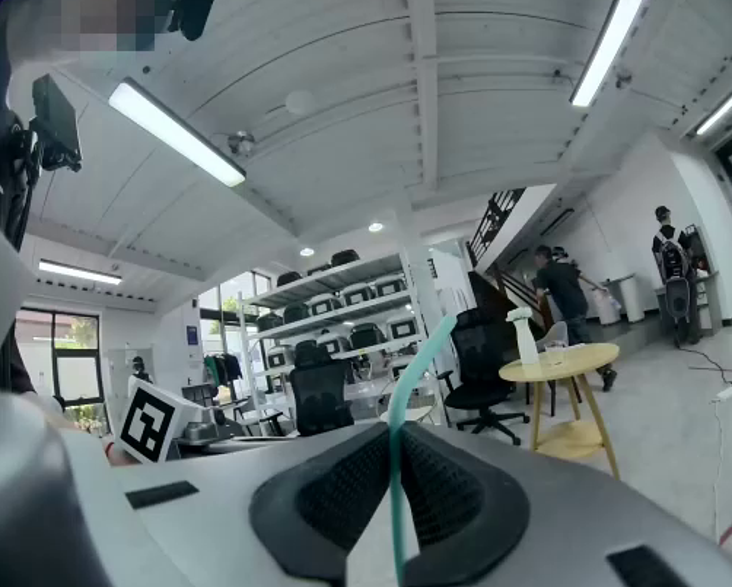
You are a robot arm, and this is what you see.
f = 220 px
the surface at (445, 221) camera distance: 330in
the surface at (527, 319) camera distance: 38in
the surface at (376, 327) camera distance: 88in
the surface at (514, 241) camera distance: 182in
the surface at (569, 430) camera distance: 30in
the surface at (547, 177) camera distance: 92in
